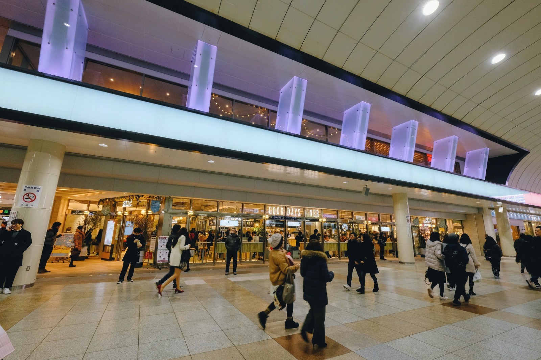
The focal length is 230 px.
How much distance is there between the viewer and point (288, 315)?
4160 millimetres

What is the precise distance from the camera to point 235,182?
11359 millimetres

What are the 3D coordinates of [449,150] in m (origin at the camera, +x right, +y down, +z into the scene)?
(10.84, -1.81, 14.05)

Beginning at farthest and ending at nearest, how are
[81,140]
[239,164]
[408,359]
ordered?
[239,164], [81,140], [408,359]

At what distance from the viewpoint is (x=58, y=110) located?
5918 mm

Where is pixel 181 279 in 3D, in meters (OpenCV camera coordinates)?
(-3.21, 3.60, 8.38)

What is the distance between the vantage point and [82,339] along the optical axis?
11.7ft

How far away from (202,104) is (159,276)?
6512 mm

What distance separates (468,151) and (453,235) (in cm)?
1475

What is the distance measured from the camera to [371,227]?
55.7 feet

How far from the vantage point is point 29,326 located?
3982mm

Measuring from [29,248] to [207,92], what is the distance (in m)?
6.82

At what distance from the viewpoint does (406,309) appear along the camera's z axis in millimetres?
5234

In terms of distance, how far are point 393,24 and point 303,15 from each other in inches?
117

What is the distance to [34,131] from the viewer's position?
20.7ft

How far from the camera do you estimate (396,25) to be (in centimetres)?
759

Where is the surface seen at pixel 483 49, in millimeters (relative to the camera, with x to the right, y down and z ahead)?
(7780, -4782, 8484)

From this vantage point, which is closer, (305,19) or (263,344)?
(263,344)

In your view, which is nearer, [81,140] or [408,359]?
[408,359]

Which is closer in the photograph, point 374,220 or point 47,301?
point 47,301

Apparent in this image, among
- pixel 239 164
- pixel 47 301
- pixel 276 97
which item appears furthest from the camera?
pixel 276 97

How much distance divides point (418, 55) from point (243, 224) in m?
10.8

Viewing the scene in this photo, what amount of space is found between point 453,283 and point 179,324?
6808 millimetres
